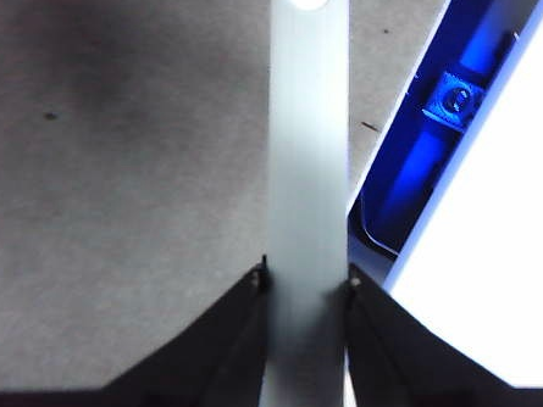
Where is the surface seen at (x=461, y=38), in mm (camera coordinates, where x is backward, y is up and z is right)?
(-886, 273, 314)

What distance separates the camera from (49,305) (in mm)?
297

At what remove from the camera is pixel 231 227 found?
0.28 metres

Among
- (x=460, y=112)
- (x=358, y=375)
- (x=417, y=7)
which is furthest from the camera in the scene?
(x=460, y=112)

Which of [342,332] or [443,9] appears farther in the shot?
[443,9]

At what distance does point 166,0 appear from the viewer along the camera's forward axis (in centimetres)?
26.9

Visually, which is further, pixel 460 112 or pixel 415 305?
pixel 460 112

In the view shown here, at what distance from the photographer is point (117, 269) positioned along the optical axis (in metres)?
0.29

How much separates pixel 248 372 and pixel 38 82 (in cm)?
22.4

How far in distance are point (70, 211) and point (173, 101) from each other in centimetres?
7.7

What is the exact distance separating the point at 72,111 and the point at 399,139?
0.72 metres

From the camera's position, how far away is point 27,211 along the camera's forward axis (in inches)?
11.41

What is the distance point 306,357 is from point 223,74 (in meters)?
0.19

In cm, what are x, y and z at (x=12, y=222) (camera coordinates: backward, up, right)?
(-29.1, -0.9, -13.0)

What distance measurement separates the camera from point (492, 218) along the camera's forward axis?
27.7cm

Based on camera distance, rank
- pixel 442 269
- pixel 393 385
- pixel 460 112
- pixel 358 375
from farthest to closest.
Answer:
pixel 460 112 > pixel 442 269 > pixel 358 375 > pixel 393 385

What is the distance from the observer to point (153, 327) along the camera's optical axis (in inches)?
11.63

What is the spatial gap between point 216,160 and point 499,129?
143 mm

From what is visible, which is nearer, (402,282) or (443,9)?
(443,9)

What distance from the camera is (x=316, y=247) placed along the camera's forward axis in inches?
4.56

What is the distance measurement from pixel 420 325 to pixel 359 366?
0.74 inches

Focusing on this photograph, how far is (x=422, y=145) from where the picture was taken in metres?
0.92

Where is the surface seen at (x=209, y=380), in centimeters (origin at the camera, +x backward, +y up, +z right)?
(-8.4, -2.6, -0.9)
